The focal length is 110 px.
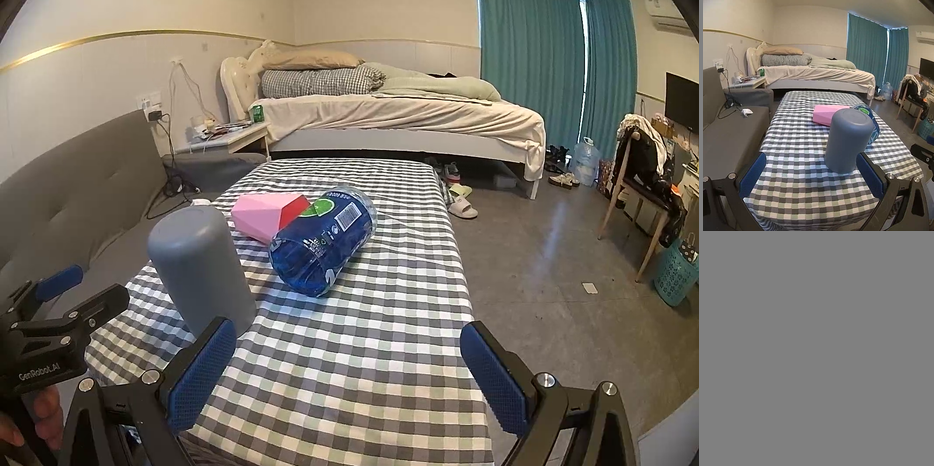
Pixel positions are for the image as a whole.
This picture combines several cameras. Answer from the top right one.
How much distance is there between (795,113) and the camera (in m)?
0.36

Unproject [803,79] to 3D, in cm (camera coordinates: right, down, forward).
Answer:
(-20.9, -53.8, 155.3)

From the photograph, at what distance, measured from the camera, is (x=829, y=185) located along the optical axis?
15.2 centimetres

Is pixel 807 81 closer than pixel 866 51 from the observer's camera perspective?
Yes

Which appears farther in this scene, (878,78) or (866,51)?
(878,78)

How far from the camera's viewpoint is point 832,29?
7.802 feet

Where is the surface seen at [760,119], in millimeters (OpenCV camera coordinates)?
(-413, 22, 704)

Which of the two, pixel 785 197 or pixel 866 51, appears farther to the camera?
pixel 866 51

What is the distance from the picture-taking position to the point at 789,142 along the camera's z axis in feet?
0.78

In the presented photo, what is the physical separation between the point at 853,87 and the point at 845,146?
5.552ft

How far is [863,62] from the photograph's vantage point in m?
2.90

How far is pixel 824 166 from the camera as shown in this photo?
7.39 inches

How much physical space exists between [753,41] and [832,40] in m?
2.09

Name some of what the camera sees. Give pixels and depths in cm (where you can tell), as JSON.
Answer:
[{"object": "grey sofa", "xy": [708, 135]}, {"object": "bed", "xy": [815, 76], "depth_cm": 156.3}, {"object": "grey-blue cup", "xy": [846, 140], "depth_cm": 14.4}, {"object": "checked table", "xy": [797, 142], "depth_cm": 24.0}]

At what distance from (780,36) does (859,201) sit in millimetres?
3311

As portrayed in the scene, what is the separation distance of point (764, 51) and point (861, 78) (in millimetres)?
1731

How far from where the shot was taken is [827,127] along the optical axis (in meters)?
0.30

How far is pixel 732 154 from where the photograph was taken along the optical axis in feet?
1.27
